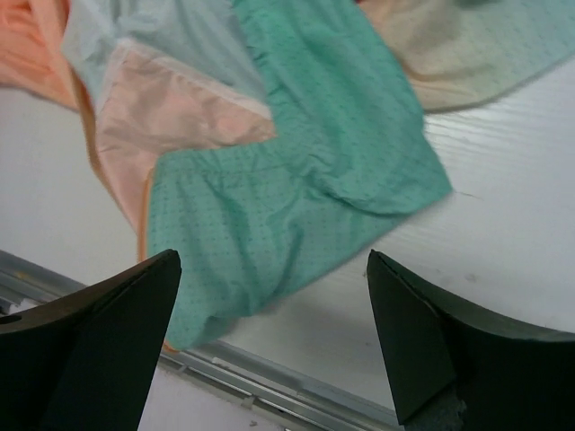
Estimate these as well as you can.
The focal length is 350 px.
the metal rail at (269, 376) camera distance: 26.8 cm
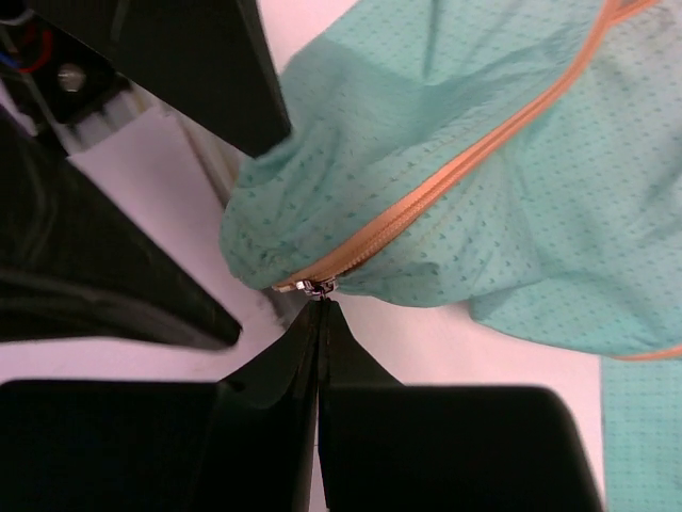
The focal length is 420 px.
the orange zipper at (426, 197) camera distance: 13.9 cm
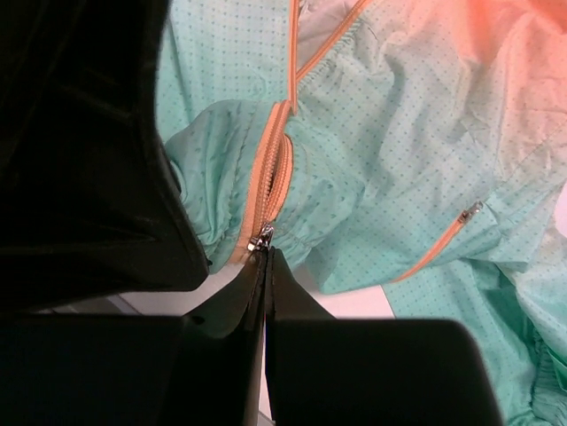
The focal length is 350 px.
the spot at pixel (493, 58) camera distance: 29.1 cm
